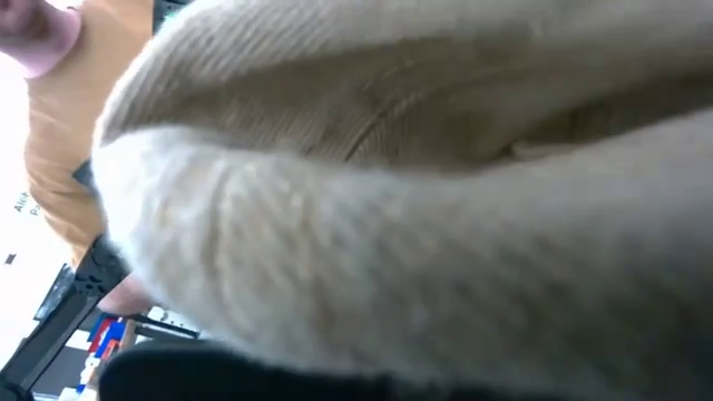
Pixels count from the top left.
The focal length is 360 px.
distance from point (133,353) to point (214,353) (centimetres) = 0.8
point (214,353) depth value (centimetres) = 3.4
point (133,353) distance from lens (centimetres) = 3.4
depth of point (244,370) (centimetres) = 3.5
